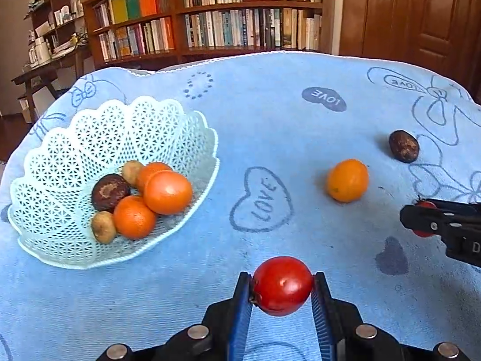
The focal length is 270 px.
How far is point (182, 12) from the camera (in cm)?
112.0
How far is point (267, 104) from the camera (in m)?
0.372
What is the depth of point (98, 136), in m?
0.262
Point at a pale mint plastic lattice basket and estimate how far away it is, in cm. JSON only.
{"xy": [51, 213], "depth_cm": 20.1}
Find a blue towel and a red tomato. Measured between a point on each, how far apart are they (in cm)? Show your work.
Blue towel: pixel (288, 115), depth ≈ 35.1 cm
Red tomato: pixel (281, 279), depth ≈ 10.9 cm
Gap across the image ≈ 15.9 cm
Depth gap = 35.1 − 10.9 = 24.2 cm
Total distance = √(gap across the image² + depth gap²) = √(15.9² + 24.2²) = 29.0 cm
